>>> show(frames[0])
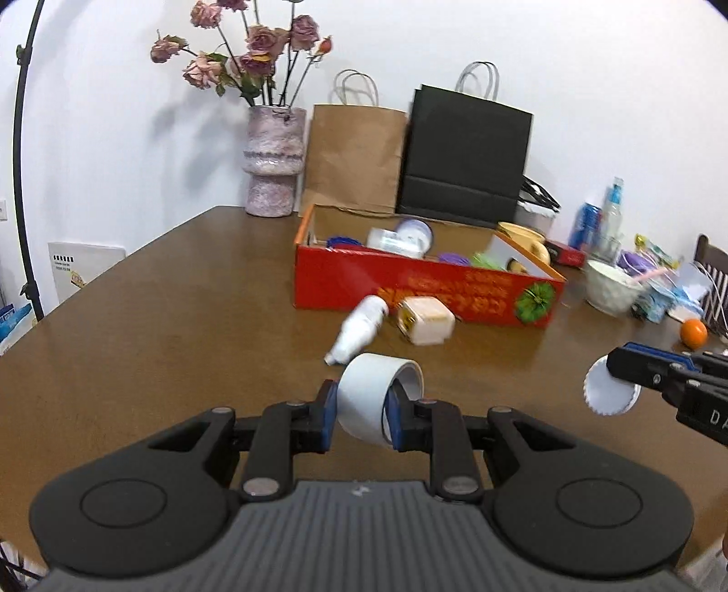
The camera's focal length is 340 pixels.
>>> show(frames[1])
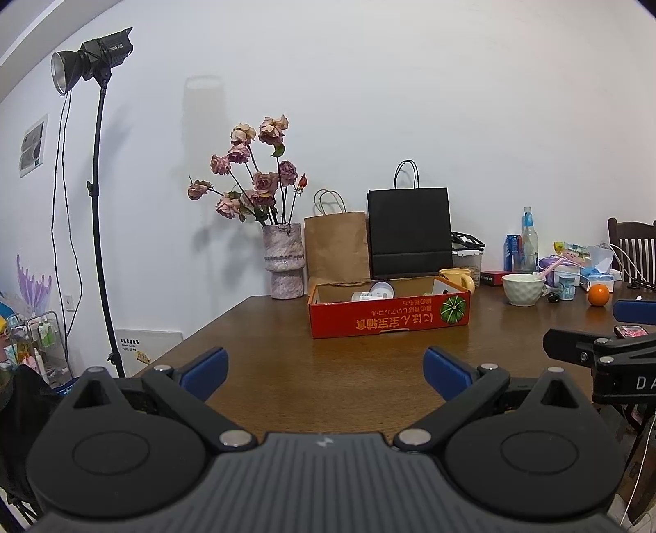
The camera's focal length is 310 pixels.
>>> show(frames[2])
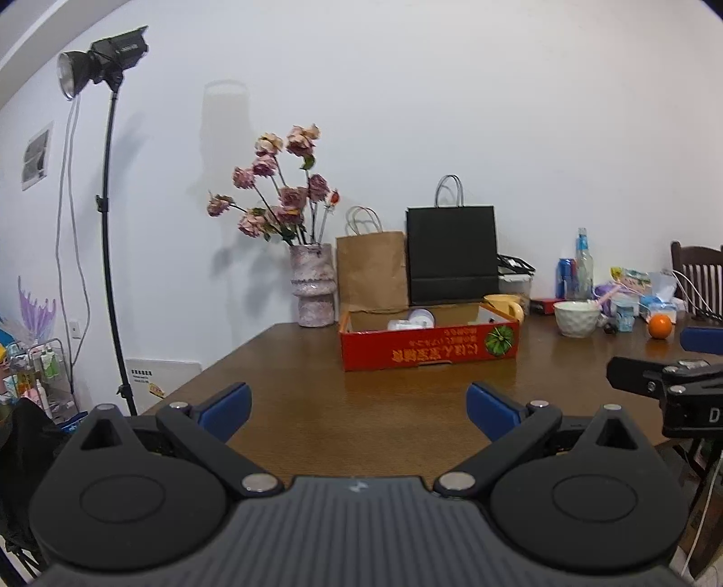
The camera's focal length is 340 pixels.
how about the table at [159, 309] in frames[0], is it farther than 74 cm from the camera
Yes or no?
no
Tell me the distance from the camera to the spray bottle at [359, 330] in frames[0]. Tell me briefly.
Roughly 29.8 cm.
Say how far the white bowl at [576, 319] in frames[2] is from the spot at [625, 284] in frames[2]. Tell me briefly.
Around 47.1 cm.
